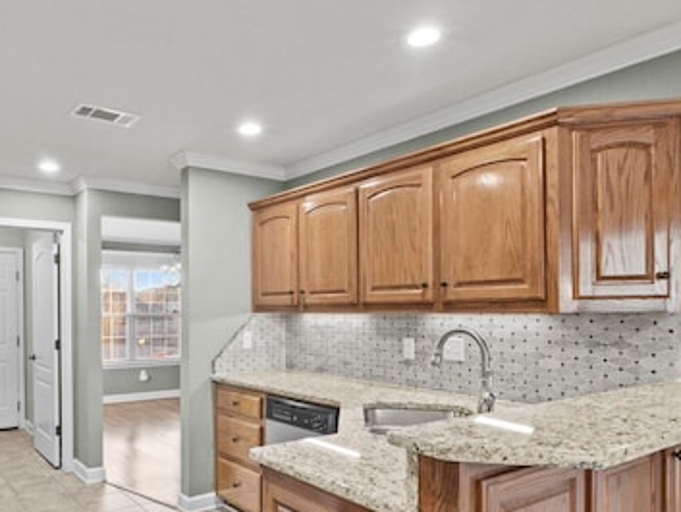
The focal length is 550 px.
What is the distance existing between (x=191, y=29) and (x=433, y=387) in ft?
7.38

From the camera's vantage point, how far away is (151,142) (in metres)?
3.46

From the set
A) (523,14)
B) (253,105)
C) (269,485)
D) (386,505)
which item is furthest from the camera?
(253,105)

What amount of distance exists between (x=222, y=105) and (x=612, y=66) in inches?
70.3

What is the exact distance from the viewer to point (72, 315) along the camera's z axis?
14.2ft

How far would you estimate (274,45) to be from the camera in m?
2.37

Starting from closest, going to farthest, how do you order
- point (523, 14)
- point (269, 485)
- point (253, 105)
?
point (269, 485)
point (523, 14)
point (253, 105)

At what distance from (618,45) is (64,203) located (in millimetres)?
3921

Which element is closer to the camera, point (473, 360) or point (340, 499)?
point (340, 499)

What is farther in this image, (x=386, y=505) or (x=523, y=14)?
(x=523, y=14)

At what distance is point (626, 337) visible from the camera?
259 centimetres

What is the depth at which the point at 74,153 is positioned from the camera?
11.7ft

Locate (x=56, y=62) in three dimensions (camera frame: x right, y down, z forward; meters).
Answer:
(-1.26, -0.85, 2.33)

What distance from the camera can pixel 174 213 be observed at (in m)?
4.69

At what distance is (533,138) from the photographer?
2549 millimetres

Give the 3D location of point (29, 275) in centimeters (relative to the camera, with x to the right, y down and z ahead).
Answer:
(-339, 20, 546)

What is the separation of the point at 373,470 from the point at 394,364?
6.52 ft

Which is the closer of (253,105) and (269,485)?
(269,485)

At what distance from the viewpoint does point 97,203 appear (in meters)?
4.27

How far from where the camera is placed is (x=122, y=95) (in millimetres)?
2732

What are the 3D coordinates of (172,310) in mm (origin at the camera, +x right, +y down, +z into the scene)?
(-2755, 884, 8532)

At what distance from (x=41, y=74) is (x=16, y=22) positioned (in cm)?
47

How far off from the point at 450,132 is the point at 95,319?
2.96 metres
